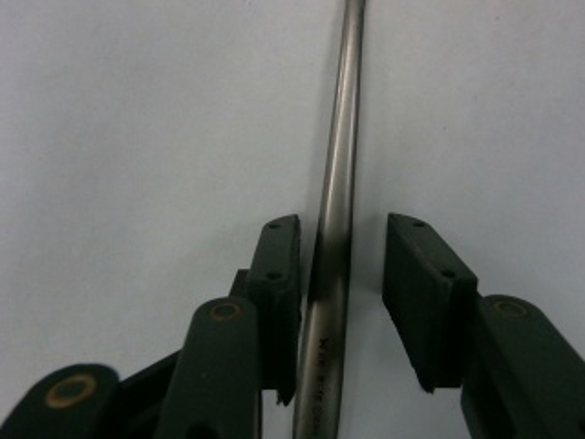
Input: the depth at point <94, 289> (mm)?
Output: Somewhere near 115 mm.
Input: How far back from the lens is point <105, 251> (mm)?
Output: Approximately 114 mm.
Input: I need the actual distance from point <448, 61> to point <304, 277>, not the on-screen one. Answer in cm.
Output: They're about 6.8 cm apart.
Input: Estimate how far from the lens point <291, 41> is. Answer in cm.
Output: Depth: 10.4 cm.
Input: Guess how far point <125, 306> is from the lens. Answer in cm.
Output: Maybe 11.5 cm.
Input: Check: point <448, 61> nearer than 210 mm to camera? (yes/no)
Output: yes
